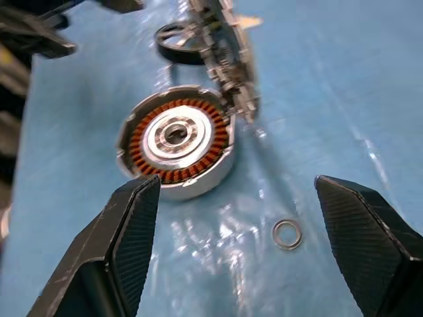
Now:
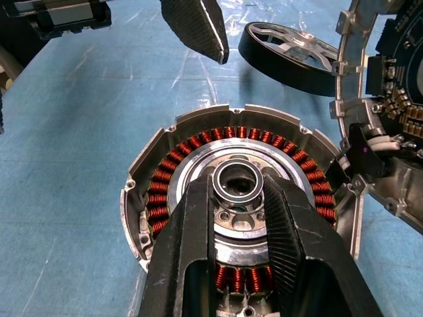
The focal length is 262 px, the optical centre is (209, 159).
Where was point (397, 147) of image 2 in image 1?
[232, 86]
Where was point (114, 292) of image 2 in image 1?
hidden
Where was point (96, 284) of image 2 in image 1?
hidden
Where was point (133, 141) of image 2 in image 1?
[116, 137]
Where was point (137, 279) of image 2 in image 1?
hidden
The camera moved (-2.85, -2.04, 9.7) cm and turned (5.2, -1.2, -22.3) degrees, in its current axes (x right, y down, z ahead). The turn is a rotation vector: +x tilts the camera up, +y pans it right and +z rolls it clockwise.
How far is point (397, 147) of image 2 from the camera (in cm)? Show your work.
In image 1: (232, 86)
Lens distortion: small
Without the rotation = (232, 86) rotated by (-5.2, 1.2, 22.3) degrees = (258, 125)
Parallax in x = 258 - 397 = -139 px
Pixels from centre = 258 - 209 = 49 px
Depth = (focal length * move right - pixels from centre * move ahead) / parallax = (262 * (-2.85) - 49 * 9.7) / (-139) = (-746.7 - 475.3) / (-139) = -1222 / (-139) = 8.8 cm
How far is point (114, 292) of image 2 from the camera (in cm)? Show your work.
In image 1: hidden, so can't triangulate
Depth by eye: about 10.8 cm
